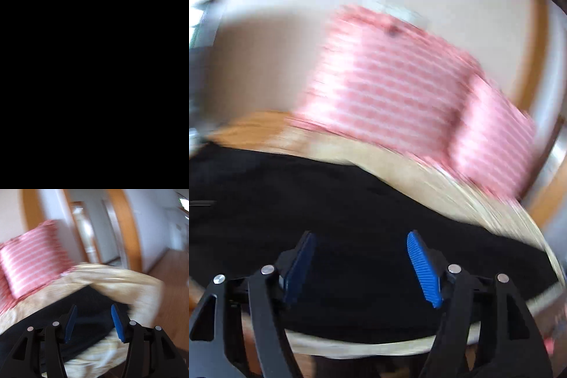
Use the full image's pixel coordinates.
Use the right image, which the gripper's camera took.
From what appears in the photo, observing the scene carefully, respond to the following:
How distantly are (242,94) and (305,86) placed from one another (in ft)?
0.963

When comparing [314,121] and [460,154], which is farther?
[460,154]

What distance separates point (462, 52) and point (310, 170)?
2.210 feet

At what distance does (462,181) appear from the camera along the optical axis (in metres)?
0.556

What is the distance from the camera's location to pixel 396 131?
0.498m

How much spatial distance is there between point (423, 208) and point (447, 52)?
55.4 centimetres

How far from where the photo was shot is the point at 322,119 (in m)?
0.479

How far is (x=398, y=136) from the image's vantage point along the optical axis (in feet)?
1.655

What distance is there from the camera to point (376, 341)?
0.123 m

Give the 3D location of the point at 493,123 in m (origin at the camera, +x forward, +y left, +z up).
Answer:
(0.502, -0.410, 0.226)

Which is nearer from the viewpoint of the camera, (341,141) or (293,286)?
(293,286)

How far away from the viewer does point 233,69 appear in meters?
0.419

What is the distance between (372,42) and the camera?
40.0cm

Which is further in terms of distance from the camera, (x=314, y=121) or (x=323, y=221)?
(x=314, y=121)

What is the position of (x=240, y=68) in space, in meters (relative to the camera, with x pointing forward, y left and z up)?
(0.426, 0.539, 0.494)

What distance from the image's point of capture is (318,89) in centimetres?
48.3

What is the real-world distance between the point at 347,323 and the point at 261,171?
0.220 meters

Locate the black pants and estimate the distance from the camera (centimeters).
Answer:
[310,215], 20.8 centimeters
